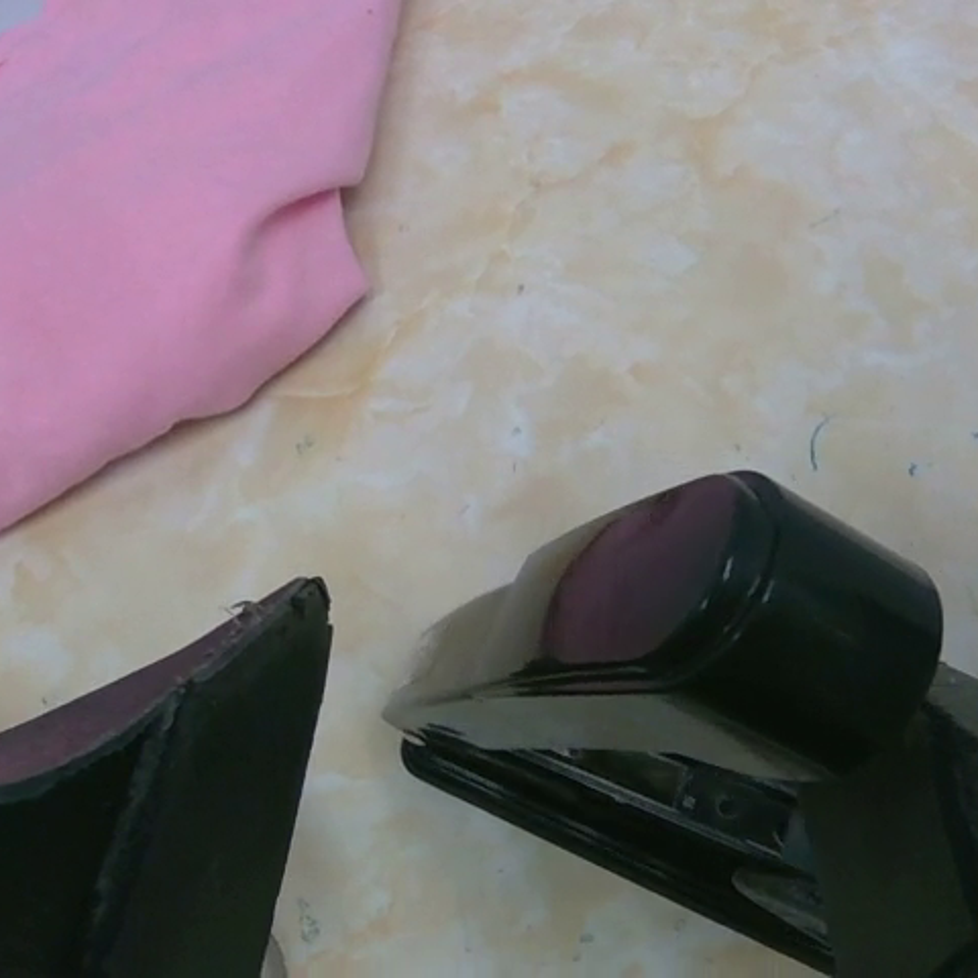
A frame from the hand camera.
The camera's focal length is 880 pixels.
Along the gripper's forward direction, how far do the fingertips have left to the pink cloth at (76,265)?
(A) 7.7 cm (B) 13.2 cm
(B) 13.2 cm
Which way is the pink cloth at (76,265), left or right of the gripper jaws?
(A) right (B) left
(B) left
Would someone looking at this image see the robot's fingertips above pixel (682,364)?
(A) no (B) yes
(A) no
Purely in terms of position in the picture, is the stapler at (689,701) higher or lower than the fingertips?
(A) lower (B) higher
(A) lower
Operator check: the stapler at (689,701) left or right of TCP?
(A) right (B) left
(A) right
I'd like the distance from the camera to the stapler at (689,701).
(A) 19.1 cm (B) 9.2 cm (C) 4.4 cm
(B) 9.2 cm
